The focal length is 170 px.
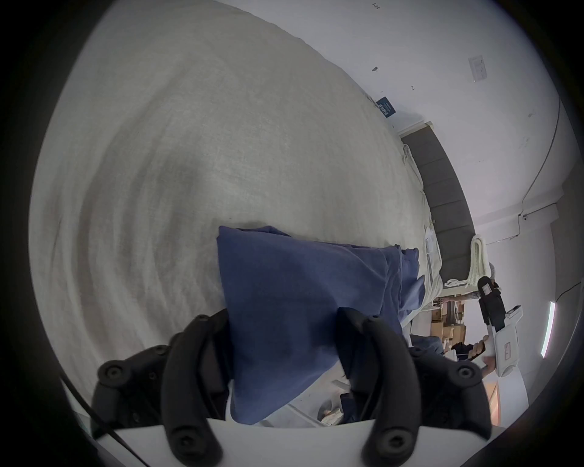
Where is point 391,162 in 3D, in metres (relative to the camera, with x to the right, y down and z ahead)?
(0.349, -0.254, 0.511)

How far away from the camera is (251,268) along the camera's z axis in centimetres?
10.5

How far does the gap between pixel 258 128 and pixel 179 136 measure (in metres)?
0.08

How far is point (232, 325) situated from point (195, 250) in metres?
0.05

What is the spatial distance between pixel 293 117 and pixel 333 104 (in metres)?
0.20

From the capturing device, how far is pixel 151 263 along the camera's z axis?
0.250ft

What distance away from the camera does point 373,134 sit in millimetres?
464

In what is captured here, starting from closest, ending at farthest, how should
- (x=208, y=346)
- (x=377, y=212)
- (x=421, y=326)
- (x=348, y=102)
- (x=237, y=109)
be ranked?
(x=208, y=346), (x=237, y=109), (x=377, y=212), (x=348, y=102), (x=421, y=326)

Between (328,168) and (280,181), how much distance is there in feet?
0.30

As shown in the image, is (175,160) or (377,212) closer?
(175,160)

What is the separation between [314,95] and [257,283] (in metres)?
0.33

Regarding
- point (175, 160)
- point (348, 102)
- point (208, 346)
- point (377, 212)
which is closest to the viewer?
point (208, 346)

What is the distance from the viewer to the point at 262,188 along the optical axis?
0.14 m

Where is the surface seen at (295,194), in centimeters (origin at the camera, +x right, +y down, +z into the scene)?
(0.3, -3.9, 16.4)

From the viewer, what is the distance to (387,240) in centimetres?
31.4

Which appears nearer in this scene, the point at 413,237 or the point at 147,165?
the point at 147,165

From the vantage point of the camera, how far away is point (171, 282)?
0.268 feet

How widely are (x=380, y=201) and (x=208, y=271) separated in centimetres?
34.7

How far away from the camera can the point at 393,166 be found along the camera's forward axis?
1.672ft

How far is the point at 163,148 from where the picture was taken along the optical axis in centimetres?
8.8

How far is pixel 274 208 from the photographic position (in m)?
0.14

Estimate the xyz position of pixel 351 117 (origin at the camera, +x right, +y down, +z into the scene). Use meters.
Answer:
(0.150, -0.298, 0.357)

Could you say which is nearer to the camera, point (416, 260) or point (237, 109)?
point (237, 109)
